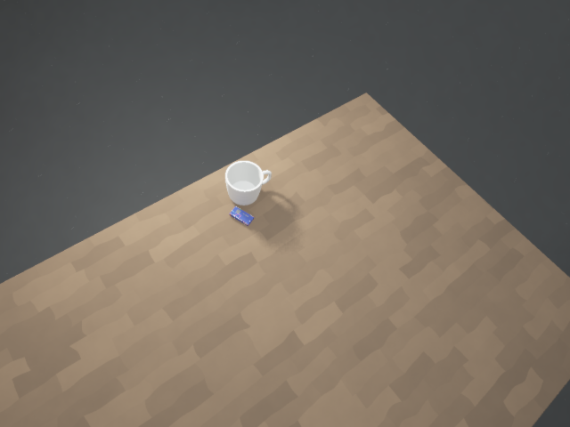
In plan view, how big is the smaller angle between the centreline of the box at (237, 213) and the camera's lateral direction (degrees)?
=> 31
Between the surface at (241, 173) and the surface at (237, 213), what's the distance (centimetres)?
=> 11.9
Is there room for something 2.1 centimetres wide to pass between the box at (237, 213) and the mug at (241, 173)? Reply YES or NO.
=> NO
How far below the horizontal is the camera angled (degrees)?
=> 59
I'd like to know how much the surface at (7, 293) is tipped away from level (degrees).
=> 0
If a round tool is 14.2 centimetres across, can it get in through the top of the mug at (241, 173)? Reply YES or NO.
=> NO
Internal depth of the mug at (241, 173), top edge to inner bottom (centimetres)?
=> 7.8
